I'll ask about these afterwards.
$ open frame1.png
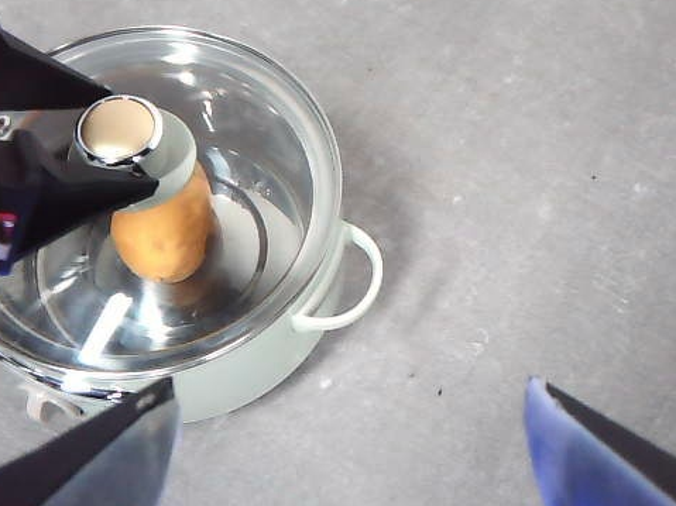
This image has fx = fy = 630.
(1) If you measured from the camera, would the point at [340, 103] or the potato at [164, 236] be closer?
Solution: the potato at [164, 236]
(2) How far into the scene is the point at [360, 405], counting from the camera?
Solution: 0.469 m
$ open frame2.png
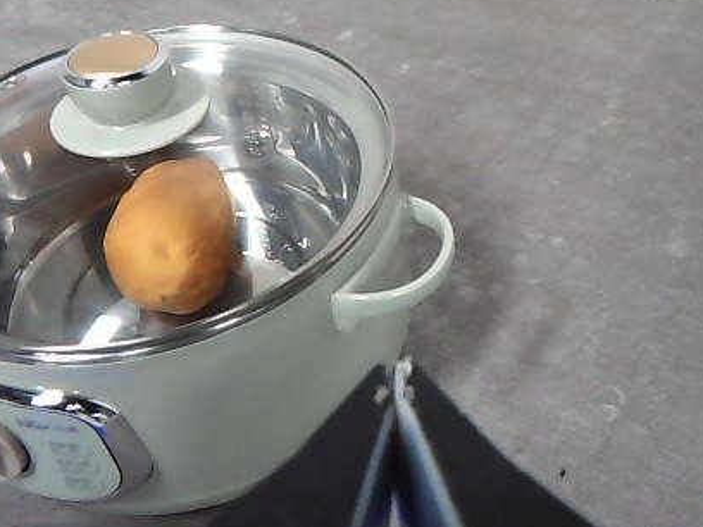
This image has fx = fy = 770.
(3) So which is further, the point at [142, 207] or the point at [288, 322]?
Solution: the point at [142, 207]
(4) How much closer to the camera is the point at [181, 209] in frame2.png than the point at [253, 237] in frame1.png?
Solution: 0.080 m
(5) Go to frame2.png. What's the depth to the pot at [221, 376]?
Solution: 0.317 m
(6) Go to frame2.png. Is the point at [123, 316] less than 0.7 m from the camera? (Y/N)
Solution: Y
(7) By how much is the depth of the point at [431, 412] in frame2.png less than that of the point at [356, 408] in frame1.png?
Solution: 0.360 m
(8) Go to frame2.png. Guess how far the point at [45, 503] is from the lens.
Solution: 0.410 m
